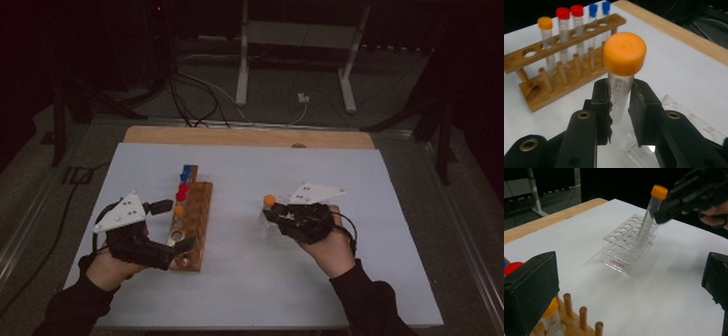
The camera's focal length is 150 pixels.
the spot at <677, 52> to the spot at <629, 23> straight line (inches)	6.8
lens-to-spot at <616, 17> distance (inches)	12.4
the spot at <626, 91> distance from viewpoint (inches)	3.4
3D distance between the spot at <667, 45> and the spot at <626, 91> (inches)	14.0
